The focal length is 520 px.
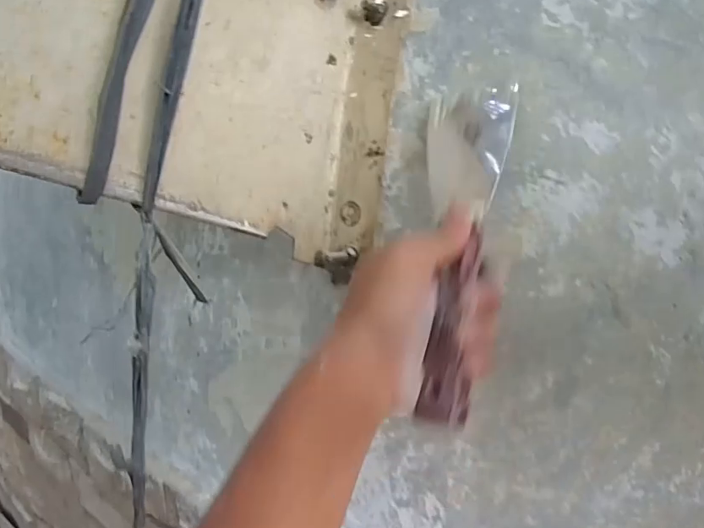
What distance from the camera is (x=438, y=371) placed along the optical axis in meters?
0.259

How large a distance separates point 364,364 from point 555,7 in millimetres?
247

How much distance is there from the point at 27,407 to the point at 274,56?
0.819 meters

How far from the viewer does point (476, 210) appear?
282 millimetres

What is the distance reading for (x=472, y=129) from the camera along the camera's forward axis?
12.39 inches

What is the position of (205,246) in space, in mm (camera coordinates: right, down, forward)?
(-138, -20, 477)

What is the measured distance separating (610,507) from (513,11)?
0.338m

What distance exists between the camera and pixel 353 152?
37.3 cm

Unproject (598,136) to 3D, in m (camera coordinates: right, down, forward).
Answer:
(0.141, -0.081, 0.280)

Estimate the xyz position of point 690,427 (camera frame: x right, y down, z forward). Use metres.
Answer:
(0.203, 0.095, 0.255)

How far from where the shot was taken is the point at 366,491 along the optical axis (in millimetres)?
400

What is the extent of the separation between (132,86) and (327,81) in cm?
15.5

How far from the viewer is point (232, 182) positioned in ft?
1.021

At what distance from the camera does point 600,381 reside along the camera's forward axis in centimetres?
28.8

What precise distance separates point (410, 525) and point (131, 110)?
1.167ft

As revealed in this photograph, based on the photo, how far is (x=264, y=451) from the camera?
231mm

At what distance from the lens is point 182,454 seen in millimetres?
545
